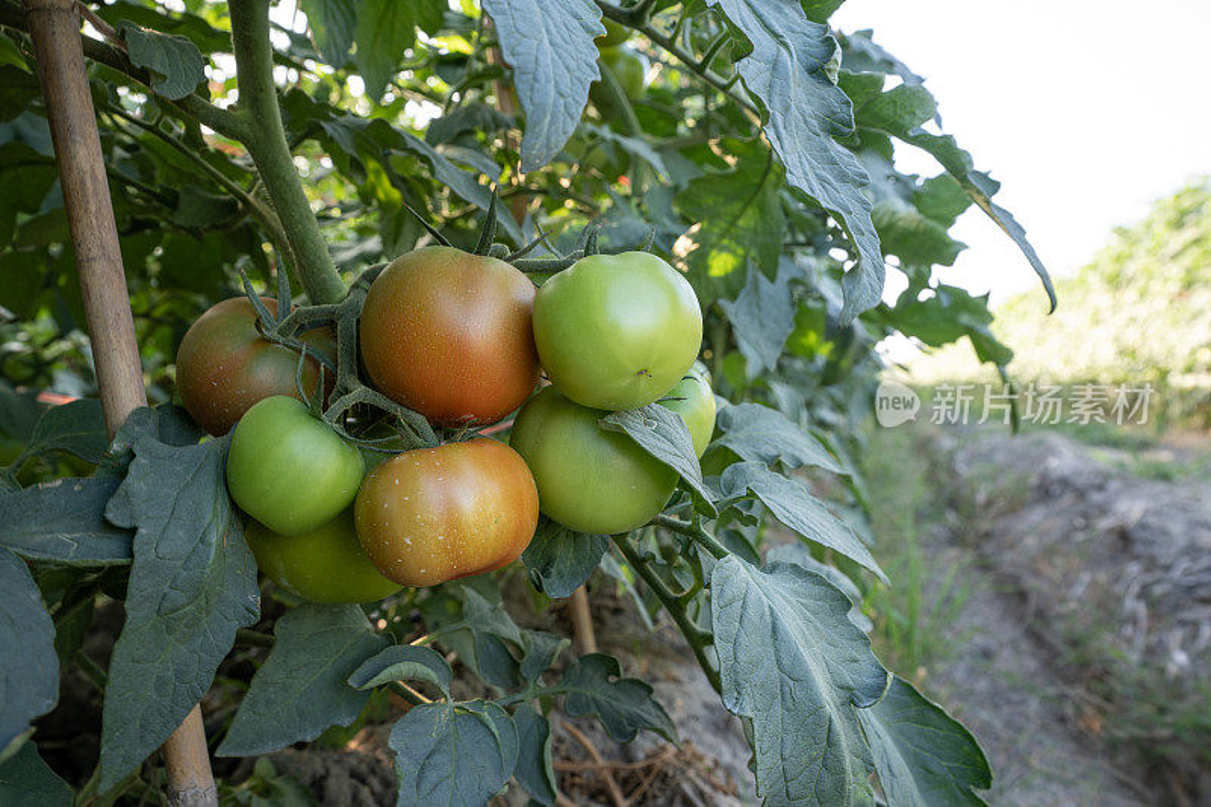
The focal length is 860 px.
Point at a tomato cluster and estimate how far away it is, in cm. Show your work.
Pixel: (454, 379)
Edge pixels: (227, 479), (695, 356)
Apparent size = sqrt((695 - 227)^2 + (479 - 356)^2) = 484 px
Actual size ≈ 19.3 cm
Depth = focal length * actual size / apparent size = 860 * 19.3 / 484 = 34.3 cm
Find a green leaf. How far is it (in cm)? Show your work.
Pixel: (173, 597)
Edge pixels: (112, 785), (197, 445)
Apparent size = sqrt((197 - 112)^2 + (785 - 445)^2) = 350 px
Actual size ≈ 12.8 cm
Depth = focal length * actual size / apparent size = 860 * 12.8 / 350 = 31.5 cm
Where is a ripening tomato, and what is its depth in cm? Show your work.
Pixel: (447, 512)
Edge pixels: (358, 533), (536, 491)
Apparent size = sqrt((536 - 358)^2 + (533 - 491)^2) = 183 px
Actual size ≈ 7.2 cm
Depth = focal length * actual size / apparent size = 860 * 7.2 / 183 = 33.8 cm
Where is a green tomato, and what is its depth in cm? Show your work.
Pixel: (616, 329)
Edge pixels: (538, 344), (701, 314)
Apparent size = sqrt((701 - 538)^2 + (344 - 314)^2) = 166 px
Actual size ≈ 6.4 cm
Depth = focal length * actual size / apparent size = 860 * 6.4 / 166 = 33.2 cm
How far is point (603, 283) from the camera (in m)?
0.328
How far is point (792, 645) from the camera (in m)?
0.350
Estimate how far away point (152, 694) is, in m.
0.307
